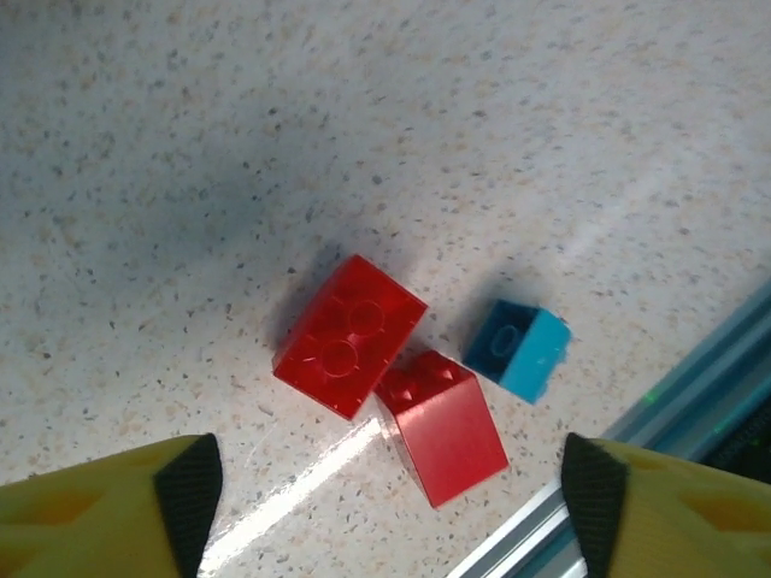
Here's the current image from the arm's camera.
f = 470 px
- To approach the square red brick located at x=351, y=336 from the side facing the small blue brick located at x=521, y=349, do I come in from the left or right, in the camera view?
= right
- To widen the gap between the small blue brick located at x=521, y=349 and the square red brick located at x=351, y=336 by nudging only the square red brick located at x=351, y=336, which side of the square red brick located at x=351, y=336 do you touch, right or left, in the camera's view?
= right
